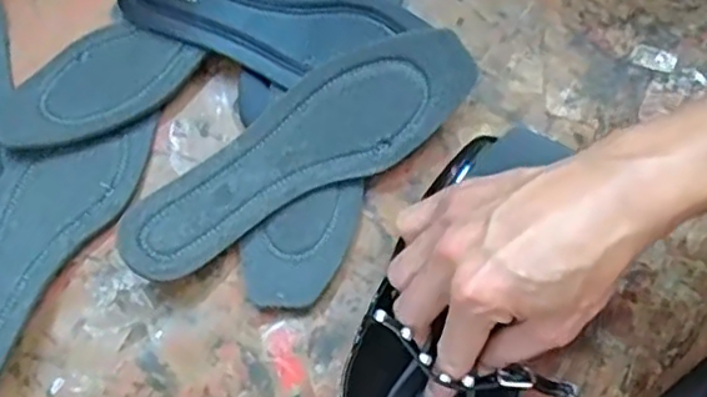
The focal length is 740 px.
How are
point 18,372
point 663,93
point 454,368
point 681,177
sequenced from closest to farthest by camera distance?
point 681,177 → point 454,368 → point 18,372 → point 663,93

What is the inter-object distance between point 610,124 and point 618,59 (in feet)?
0.149

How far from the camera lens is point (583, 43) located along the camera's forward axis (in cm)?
49.1

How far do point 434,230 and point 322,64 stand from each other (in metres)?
0.152

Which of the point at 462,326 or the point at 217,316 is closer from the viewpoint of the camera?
the point at 462,326

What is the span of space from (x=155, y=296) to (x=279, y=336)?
7.9 centimetres

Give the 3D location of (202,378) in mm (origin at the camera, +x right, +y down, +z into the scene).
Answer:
(-87, 105, 429)

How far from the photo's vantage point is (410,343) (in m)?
0.381

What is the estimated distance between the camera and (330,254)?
0.447m

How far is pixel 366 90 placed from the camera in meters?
0.462

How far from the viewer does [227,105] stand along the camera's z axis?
490 mm

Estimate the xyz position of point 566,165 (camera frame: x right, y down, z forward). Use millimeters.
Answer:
(102, -16, 354)

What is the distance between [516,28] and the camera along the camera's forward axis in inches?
19.56

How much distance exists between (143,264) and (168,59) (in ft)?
0.467

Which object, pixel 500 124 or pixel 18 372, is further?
pixel 500 124

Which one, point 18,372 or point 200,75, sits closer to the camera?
point 18,372

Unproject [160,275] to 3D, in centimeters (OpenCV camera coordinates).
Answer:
(-11.0, 4.4, 42.2)

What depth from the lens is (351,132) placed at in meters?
0.458

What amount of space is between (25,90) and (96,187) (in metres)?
0.086

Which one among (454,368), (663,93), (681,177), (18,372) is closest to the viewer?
(681,177)

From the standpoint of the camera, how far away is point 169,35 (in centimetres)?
48.7

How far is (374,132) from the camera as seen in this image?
17.95 inches

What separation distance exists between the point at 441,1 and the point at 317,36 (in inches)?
3.81
